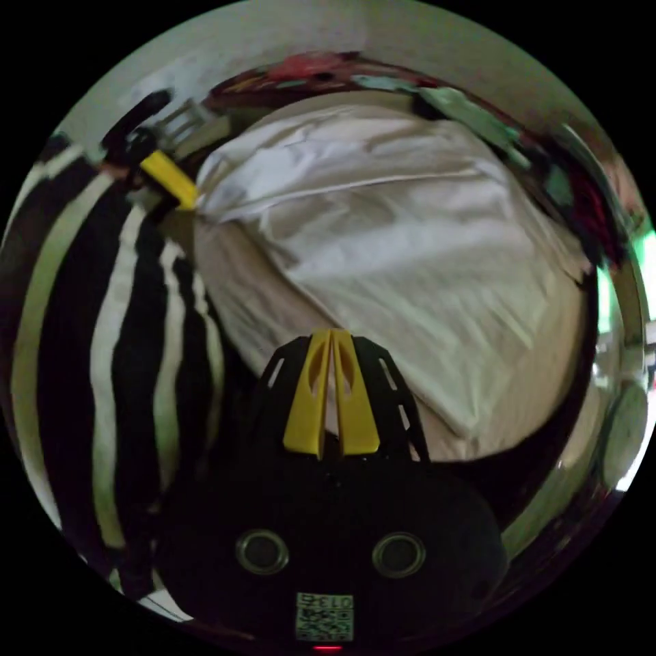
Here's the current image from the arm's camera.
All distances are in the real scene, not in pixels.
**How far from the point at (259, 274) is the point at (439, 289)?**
Approximately 22.7 centimetres.

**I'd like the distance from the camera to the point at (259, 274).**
Roughly 23.4 centimetres from the viewpoint.

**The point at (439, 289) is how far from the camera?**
Roughly 20.9 centimetres.

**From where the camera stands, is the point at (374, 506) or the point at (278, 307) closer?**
The nearer one is the point at (374, 506).

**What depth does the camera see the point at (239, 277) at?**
Maybe 23.7 centimetres.

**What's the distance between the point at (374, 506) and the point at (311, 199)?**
Best guess: 31.6 centimetres.

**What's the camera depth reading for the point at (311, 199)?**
I'd say 23.9 centimetres.

